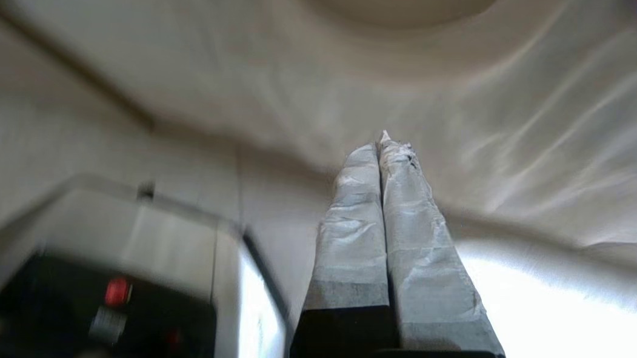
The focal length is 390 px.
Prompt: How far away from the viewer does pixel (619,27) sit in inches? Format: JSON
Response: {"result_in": 11.2}

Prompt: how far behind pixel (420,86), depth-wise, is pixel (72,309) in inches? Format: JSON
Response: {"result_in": 8.6}

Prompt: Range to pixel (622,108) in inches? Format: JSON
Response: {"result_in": 11.5}

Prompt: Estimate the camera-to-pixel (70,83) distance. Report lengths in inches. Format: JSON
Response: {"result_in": 22.3}

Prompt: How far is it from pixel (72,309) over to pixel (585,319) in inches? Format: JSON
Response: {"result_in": 31.7}

